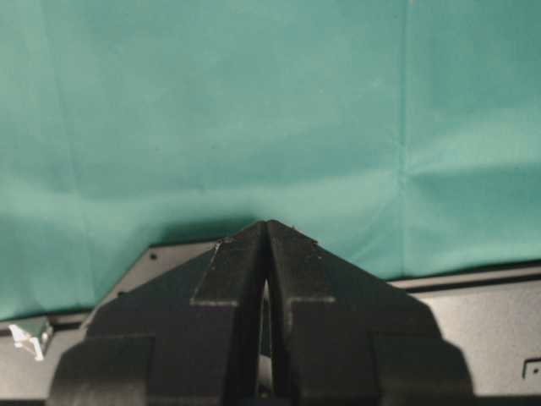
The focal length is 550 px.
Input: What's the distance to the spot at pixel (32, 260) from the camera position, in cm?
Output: 37.4 centimetres.
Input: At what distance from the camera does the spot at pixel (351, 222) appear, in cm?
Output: 37.7 centimetres.
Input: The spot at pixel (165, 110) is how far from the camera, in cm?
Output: 34.0 centimetres.
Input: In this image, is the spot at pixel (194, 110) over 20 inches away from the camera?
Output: Nope.
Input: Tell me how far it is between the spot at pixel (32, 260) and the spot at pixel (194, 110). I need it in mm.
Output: 153 millimetres.
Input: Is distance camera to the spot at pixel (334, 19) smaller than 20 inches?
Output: Yep.
